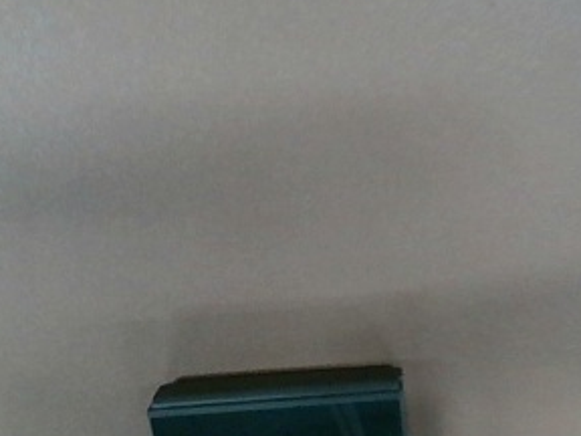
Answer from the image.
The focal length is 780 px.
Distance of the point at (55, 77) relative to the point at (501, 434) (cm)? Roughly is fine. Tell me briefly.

Straight line: 16 cm.

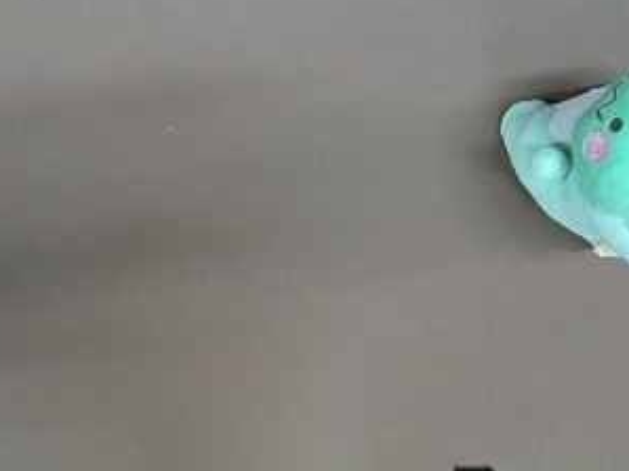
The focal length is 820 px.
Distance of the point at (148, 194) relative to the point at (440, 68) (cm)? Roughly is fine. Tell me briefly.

Straight line: 23 cm.

